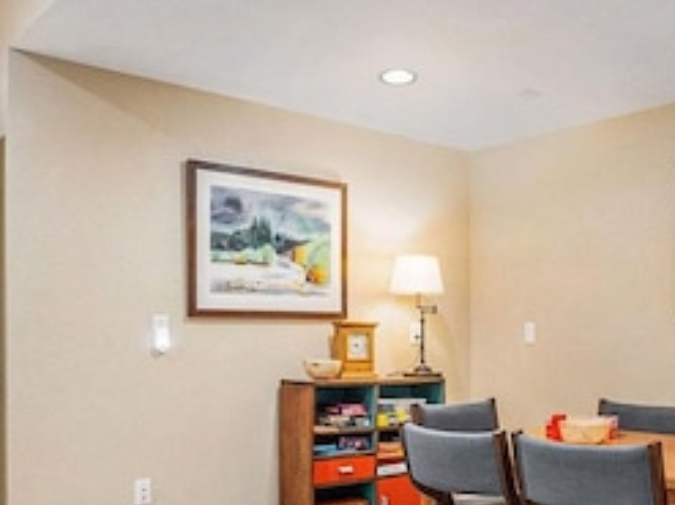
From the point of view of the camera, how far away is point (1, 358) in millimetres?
3780

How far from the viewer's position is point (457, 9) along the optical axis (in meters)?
3.09

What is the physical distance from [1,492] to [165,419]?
0.72 m

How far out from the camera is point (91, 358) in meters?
3.90

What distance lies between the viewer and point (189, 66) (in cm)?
399

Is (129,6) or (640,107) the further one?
(640,107)

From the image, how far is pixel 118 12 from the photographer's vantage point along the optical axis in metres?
3.39

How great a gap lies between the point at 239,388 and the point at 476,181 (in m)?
1.98

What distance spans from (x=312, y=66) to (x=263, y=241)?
3.23ft

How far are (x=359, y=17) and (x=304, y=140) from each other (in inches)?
56.4

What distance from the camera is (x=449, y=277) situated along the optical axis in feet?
16.5

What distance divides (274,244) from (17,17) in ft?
4.72

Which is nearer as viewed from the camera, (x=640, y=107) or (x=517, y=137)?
(x=640, y=107)

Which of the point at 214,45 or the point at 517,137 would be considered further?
the point at 517,137

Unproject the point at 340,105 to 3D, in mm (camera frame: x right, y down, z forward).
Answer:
(51, -736, 4422)

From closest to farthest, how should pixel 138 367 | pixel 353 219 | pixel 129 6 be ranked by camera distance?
pixel 129 6, pixel 138 367, pixel 353 219

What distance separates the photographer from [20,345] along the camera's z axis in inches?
147

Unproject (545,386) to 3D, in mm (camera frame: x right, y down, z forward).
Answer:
(1183, 759, 4460)

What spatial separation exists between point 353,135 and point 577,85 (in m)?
1.41

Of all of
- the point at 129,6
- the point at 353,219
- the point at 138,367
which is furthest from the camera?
the point at 353,219

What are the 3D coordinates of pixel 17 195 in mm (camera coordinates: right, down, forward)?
(-1274, -203, 3811)

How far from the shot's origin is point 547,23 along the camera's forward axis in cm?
314

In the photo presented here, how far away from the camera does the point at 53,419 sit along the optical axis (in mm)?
3771
